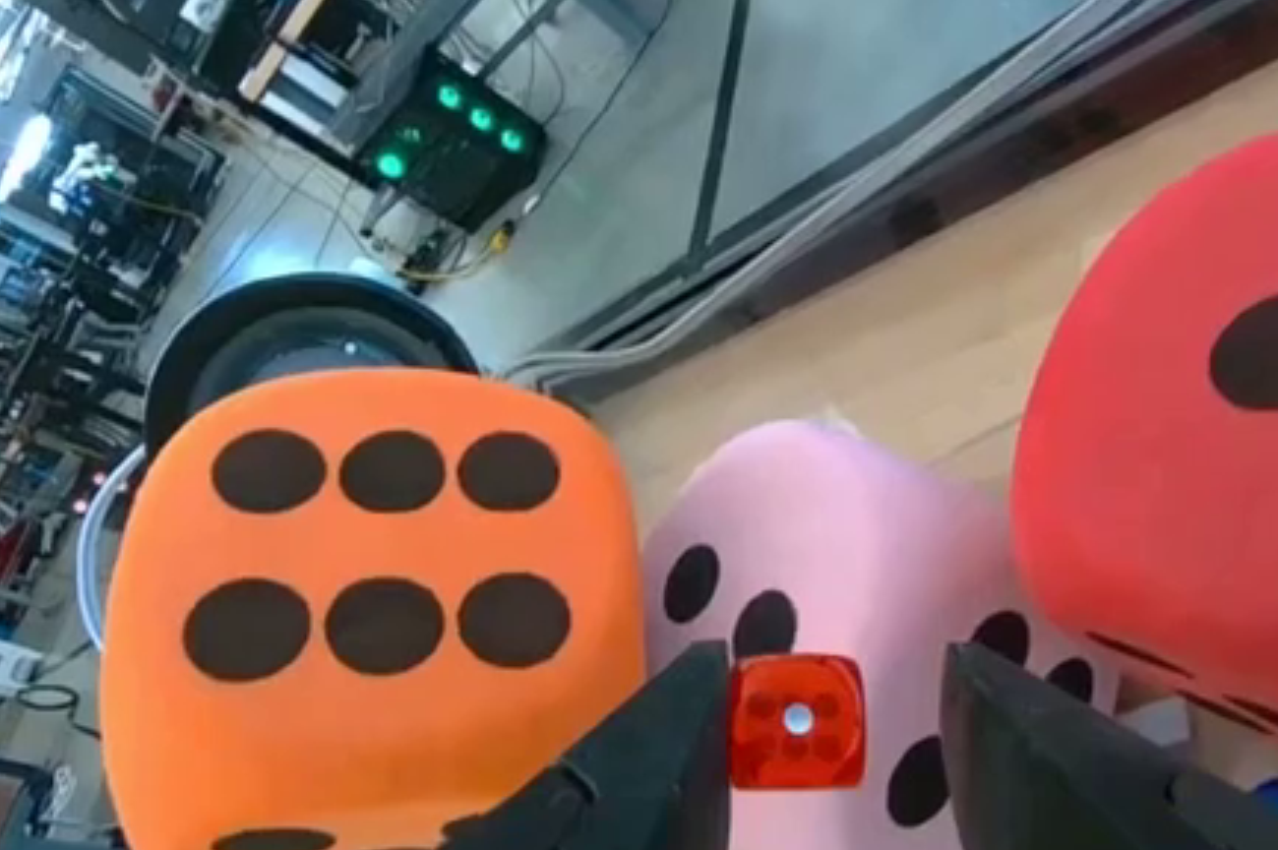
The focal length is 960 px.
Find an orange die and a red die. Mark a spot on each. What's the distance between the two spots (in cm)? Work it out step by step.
Orange die: at (379, 615), depth ≈ 14.6 cm
Red die: at (798, 730), depth ≈ 10.1 cm
Difference across the image ≈ 6.2 cm
Depth difference = 14.6 - 10.1 = 4.5 cm
Distance = sqrt(difference across the image^2 + depth difference^2) = sqrt(6.2^2 + 4.5^2) = 7.7 cm
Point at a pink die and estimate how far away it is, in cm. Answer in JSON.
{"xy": [824, 553], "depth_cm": 17.1}
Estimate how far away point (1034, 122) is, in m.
0.273
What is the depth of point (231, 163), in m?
4.498
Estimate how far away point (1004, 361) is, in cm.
27.0
